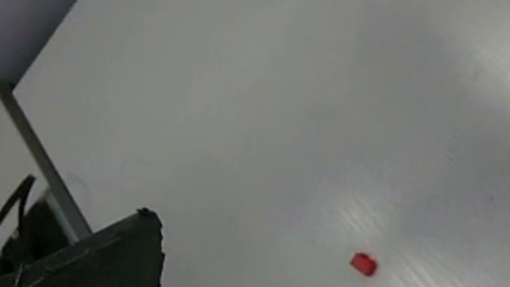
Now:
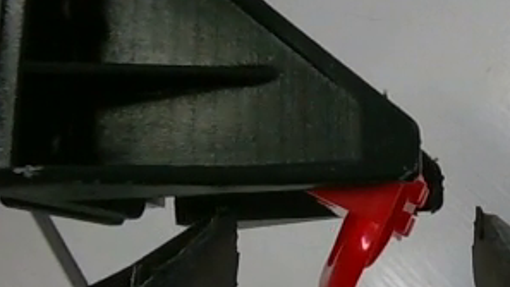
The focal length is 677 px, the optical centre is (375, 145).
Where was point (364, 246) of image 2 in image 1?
moved
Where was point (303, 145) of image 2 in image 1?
out of view
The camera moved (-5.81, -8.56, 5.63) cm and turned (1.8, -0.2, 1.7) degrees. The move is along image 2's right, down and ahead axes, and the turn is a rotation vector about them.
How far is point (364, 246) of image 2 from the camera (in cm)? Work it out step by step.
In image 1: it moved, so can't triangulate
Estimated depth ≈ 15.5 cm
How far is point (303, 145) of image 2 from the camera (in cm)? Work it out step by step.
In image 1: out of view, so can't triangulate
Estimated depth ≈ 13.8 cm
